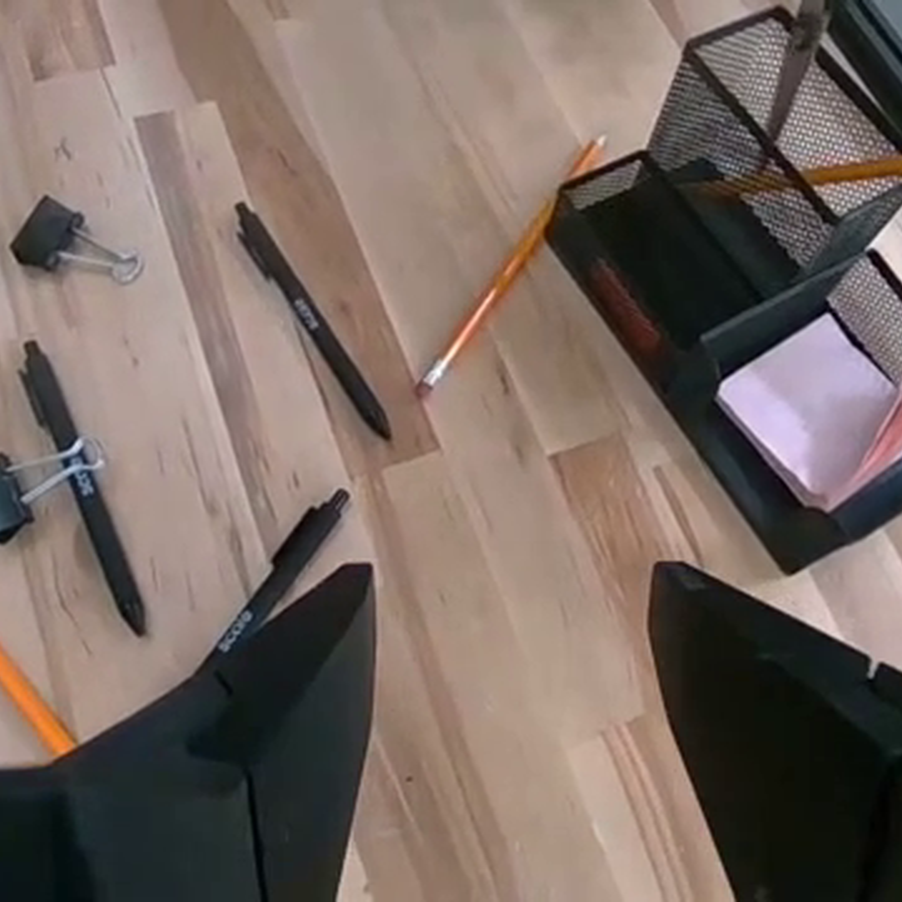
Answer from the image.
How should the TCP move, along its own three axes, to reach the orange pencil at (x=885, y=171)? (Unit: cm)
Move 16 centimetres right, 5 centimetres up and 23 centimetres forward.
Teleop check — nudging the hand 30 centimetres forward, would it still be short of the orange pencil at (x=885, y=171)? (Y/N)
N
